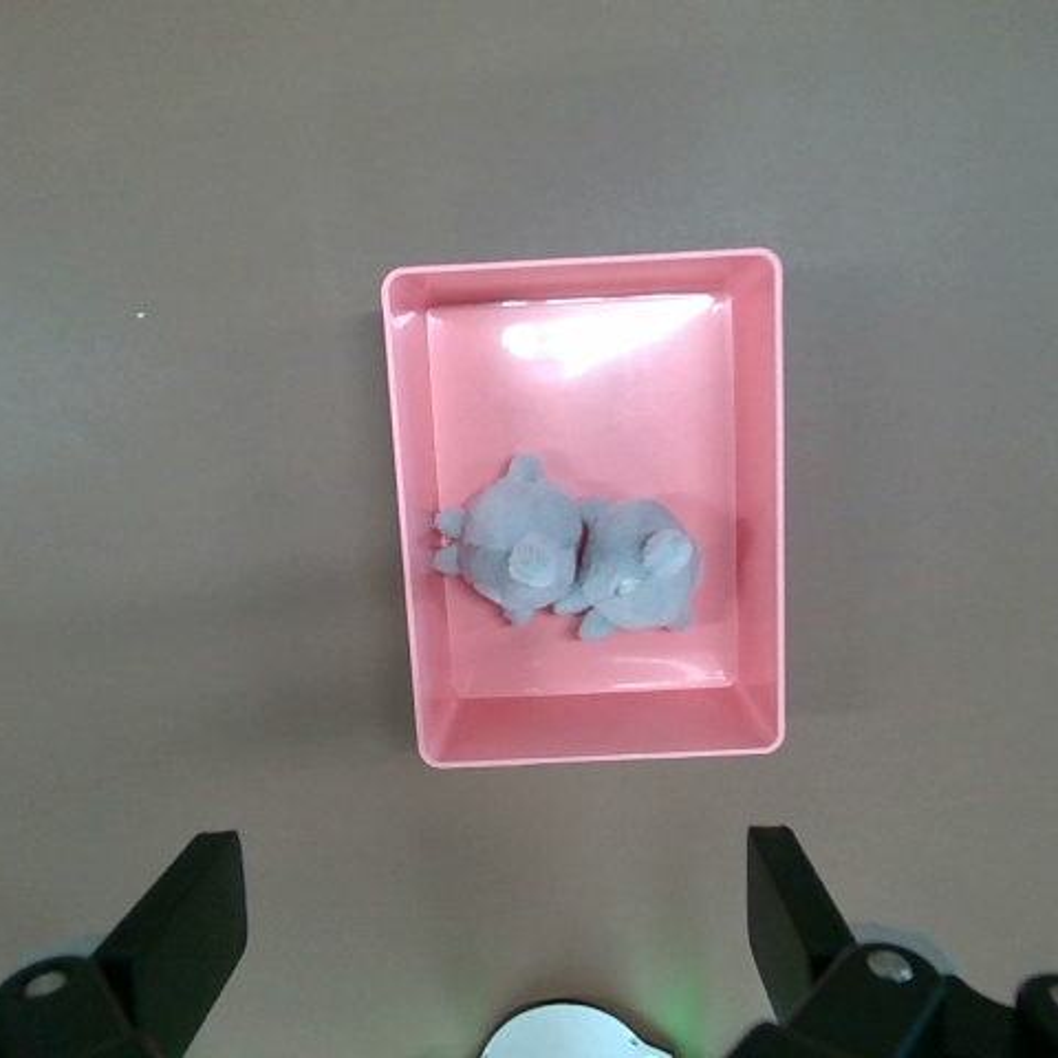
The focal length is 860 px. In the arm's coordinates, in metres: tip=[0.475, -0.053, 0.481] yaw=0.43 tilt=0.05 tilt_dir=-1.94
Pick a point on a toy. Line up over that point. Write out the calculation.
Toy: pixel (571, 565)
Where the gripper would land: (550, 530)
Gap right in the picture ≈ 0.014 m
Gap up in the picture ≈ -0.025 m
Picture right, in the arm's axes = (cos(yaw), sin(yaw)) = (cos(0.43), sin(0.43)) = (0.909, 0.417)
Picture up, in the arm's axes = (-sin(yaw), cos(yaw)) = (-0.417, 0.909)
Move = gap right × picture right + gap up × picture up = 0.014 × (0.909, 0.417) + (-0.025) × (-0.417, 0.909) = (0.023, -0.017) m
Target = tip + move = (0.475, -0.053) + (0.023, -0.017) = (0.498, -0.070) m
Length of the move = √(0.023² + (-0.017)²) = 0.029 m
Already lined up (within 0.02 m)? 0.029 ≥ 0.02, so no
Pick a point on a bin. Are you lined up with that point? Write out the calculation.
Bin: pixel (413, 527)
Where the gripper would land: (550, 530)
Gap right in the picture ≈ -0.091 m
Gap up in the picture ≈ 0.003 m
Picture right, in the arm's axes = (cos(yaw), sin(yaw)) = (cos(0.43), sin(0.43)) = (0.909, 0.417)
Picture up, in the arm's axes = (-sin(yaw), cos(yaw)) = (-0.417, 0.909)
Move = gap right × picture right + gap up × picture up = -0.091 × (0.909, 0.417) + 0.003 × (-0.417, 0.909) = (-0.084, -0.035) m
Target = tip + move = (0.475, -0.053) + (-0.084, -0.035) = (0.391, -0.088) m
Length of the move = √((-0.084)² + (-0.035)²) = 0.091 m
Lined up (within 0.02 m)? 0.091 ≥ 0.02, so no
